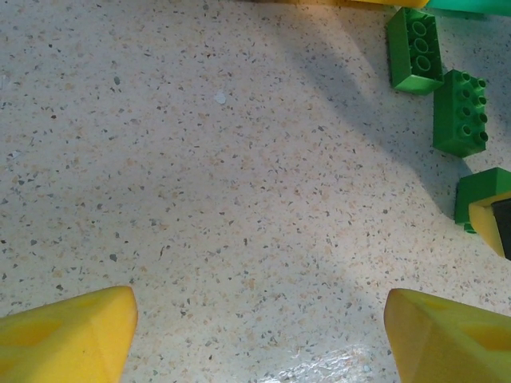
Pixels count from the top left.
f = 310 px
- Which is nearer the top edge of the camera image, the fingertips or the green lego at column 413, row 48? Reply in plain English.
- The green lego at column 413, row 48 is nearer the top of the camera image than the fingertips.
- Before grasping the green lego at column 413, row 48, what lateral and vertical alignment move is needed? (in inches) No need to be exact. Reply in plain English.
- Approximately 5 inches to the right and 2 inches up.
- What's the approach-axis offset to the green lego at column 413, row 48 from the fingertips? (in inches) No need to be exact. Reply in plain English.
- About 8 inches.
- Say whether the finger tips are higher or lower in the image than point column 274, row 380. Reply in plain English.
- In the image, the finger tips appear higher than point column 274, row 380.
